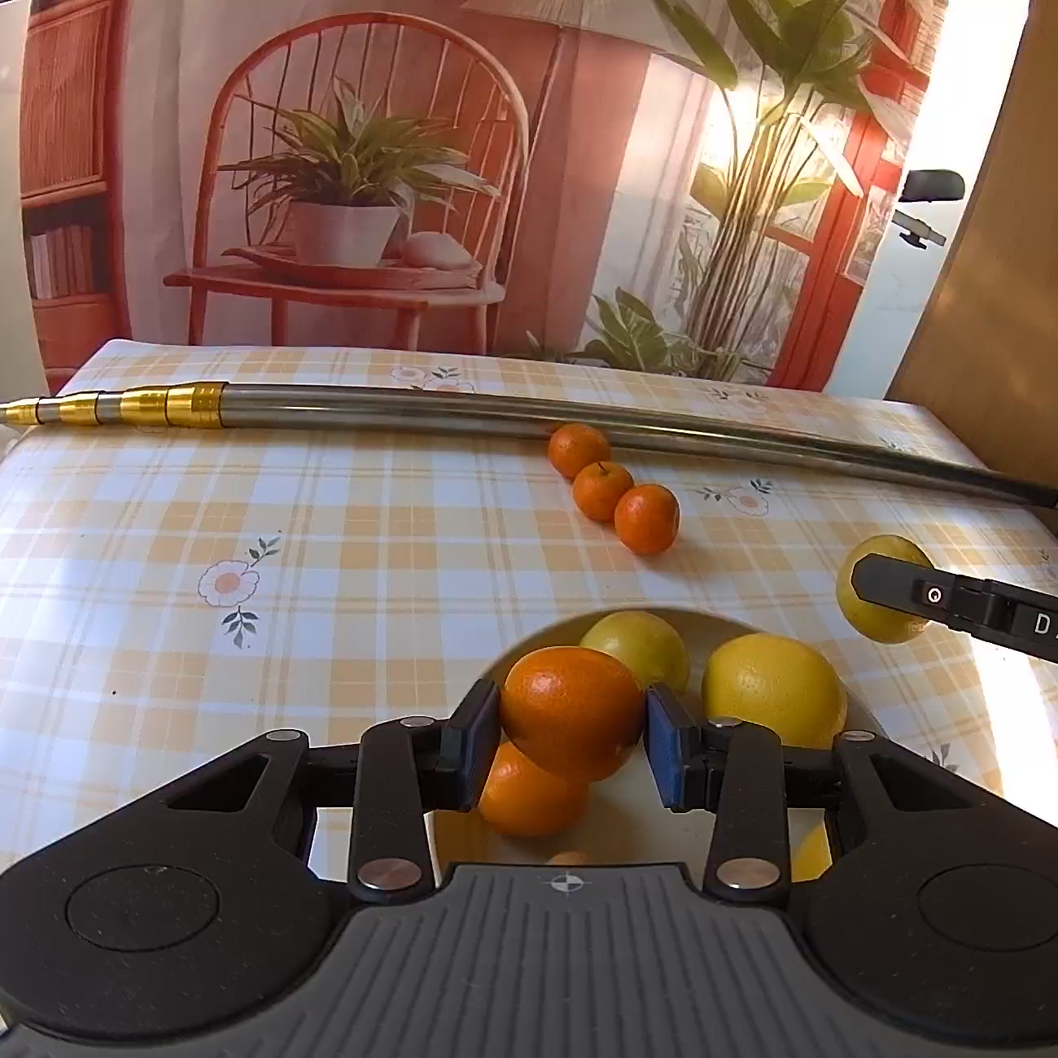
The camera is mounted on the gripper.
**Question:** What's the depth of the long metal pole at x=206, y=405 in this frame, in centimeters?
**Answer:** Approx. 33cm.

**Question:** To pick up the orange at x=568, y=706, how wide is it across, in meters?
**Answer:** Approx. 0.03m.

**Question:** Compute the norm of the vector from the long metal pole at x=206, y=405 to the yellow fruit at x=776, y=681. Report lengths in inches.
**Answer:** Approx. 14in.

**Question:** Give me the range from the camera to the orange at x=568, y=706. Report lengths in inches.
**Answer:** Approx. 5in.

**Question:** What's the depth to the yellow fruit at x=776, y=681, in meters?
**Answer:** Approx. 0.21m.

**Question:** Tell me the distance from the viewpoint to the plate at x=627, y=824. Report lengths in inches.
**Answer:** Approx. 8in.

